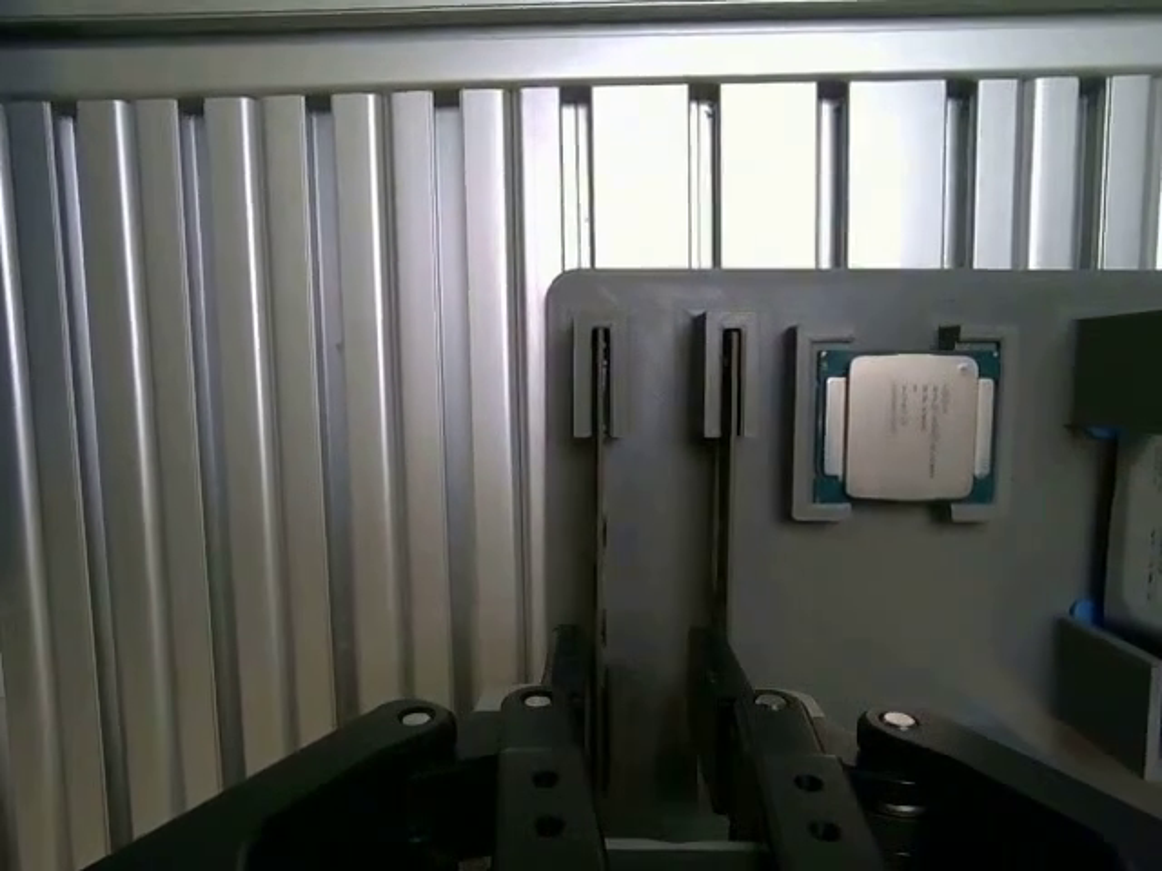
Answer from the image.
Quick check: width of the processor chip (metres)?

0.037 metres

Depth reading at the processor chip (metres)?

0.205 metres

